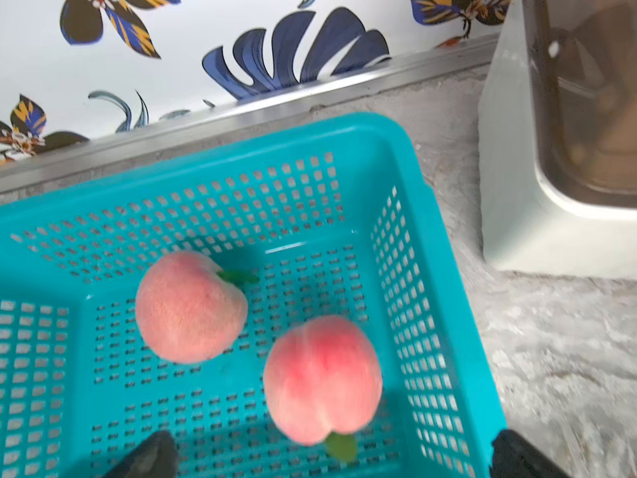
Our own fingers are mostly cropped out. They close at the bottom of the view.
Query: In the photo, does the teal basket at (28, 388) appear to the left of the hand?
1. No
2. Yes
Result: 2
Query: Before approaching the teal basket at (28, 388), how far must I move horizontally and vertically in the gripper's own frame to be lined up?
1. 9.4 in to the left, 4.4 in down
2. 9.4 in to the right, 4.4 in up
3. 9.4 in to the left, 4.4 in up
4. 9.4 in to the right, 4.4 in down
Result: 1
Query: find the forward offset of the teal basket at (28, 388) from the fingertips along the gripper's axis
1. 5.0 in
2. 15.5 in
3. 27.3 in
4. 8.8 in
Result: 1
